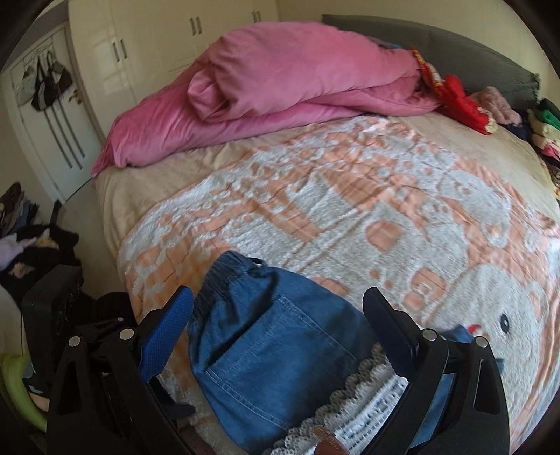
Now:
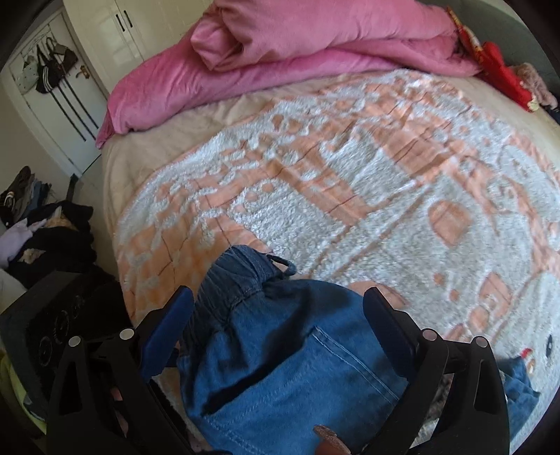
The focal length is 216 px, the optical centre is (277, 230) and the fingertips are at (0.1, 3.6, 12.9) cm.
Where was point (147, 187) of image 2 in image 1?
[151, 215]
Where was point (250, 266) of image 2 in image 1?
[239, 261]
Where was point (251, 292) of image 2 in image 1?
[241, 273]
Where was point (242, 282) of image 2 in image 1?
[235, 268]
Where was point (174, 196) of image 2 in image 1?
[176, 223]
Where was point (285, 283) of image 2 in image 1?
[261, 270]
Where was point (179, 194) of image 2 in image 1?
[180, 221]
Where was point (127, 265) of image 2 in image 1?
[136, 275]
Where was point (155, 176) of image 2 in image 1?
[158, 207]
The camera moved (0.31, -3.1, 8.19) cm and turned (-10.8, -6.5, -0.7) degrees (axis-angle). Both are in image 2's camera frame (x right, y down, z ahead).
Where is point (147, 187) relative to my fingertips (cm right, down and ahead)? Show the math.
Same point in image 1: (151, 215)
Lens distortion: large, but it mostly cancels out here
With the camera's turn undone = (151, 215) rotated by (10.8, 6.5, 0.7) degrees = (179, 174)
Parallax in x = 179 - 147 = 32 px
Pixels from centre = 179 - 277 = -98 px
Depth = (focal length * move right - pixels from centre * move ahead) / parallax = (216 * 0.31 - (-98) * 8.19) / 32 = (66.96 - (-802.62)) / 32 = 869.58 / 32 = 27.2 cm
Right of the camera ~ -19.4 cm
Down from the camera ~ -6.4 cm
Offset = (right, down, depth) - fingertips = (-19.4, -6.4, 27.2) - (0.1, 3.6, 12.9) = (-19.5, -10.0, 14.3) cm
Between the fingers? no
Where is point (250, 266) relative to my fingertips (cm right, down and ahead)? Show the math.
Same point in image 1: (239, 261)
Lens distortion: small
With the camera's turn undone = (239, 261) rotated by (10.8, 6.5, 0.7) degrees = (264, 220)
Parallax in y = 220 - 266 = -46 px
Pixels from centre = 220 - 230 = -10 px
Depth = (focal length * move down - pixels from centre * move ahead) / parallax = (216 * (-3.1) - (-10) * 8.19) / (-46) = (-669.6 - (-81.9)) / (-46) = -587.7 / (-46) = 12.8 cm
Right of the camera = (x - centre x) * depth / focal length = (250 - 277) * 12.8 / 216 = -1.6 cm
Down from the camera = (y - centre y) * depth / focal length = (266 - 230) * 12.8 / 216 = 2.1 cm
Offset = (right, down, depth) - fingertips = (-1.6, 2.1, 12.8) - (0.1, 3.6, 12.9) = (-1.7, -1.5, -0.1) cm
Between the fingers? maybe
